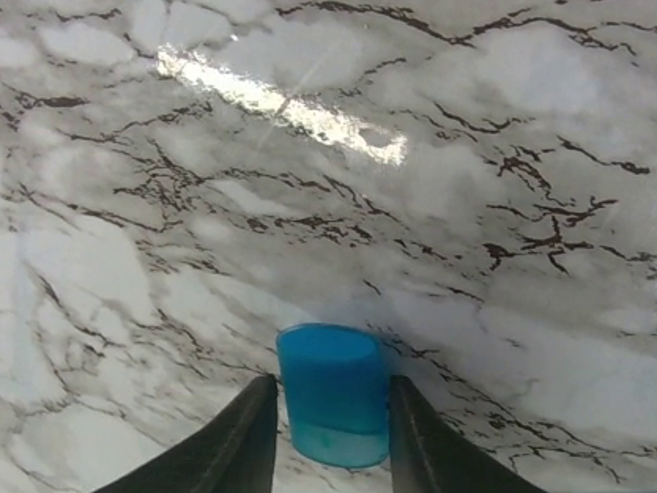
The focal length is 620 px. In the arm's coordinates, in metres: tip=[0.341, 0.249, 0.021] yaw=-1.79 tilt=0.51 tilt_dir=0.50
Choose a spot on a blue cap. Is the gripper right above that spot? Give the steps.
Blue cap: pixel (333, 369)
Going straight down, the gripper lands at: (331, 392)
Error right in the picture ≈ 0.003 m
Error up in the picture ≈ 0.011 m
Picture right, in the arm's axes = (cos(yaw), sin(yaw)) = (cos(-1.79), sin(-1.79)) = (-0.217, -0.976)
Picture up, in the arm's axes = (-sin(yaw), cos(yaw)) = (0.976, -0.217)
Move = error right × picture right + error up × picture up = 0.003 × (-0.217, -0.976) + 0.011 × (0.976, -0.217) = (0.010, -0.005) m
Target = tip + move = (0.341, 0.249) + (0.010, -0.005) = (0.351, 0.244) m
Distance to move = √(0.010² + (-0.005)²) = 0.011 m
Lined up (within 0.02 m)? 0.011 < 0.02, so yes
